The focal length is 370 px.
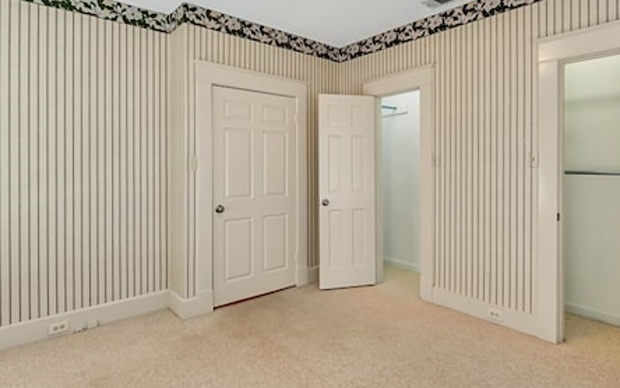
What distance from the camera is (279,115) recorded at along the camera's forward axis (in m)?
3.86

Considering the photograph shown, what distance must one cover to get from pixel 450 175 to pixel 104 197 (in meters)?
2.96

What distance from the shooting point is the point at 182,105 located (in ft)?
10.9

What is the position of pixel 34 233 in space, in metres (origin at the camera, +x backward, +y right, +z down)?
(-3.01, -2.03, 0.28)

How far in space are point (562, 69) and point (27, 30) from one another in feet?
12.9

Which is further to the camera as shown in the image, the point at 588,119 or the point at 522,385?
the point at 588,119

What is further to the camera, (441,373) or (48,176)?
(48,176)

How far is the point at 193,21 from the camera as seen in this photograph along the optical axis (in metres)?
3.25

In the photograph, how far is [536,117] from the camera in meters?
2.57

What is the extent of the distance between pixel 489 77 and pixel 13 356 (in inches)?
158

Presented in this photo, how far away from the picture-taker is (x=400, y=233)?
482cm

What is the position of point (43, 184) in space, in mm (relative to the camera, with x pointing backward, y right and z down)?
(-3024, -1993, -84)

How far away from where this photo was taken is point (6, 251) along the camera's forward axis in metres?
2.91

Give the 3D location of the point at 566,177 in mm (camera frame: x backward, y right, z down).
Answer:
(-3068, 2269, -145)

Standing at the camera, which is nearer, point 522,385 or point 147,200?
point 522,385

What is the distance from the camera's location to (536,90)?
2563 mm

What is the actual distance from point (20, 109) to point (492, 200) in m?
3.65

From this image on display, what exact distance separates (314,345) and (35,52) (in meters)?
2.99

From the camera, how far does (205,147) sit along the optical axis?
339 cm

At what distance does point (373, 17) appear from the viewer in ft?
10.8

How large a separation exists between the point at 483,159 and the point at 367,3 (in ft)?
5.35
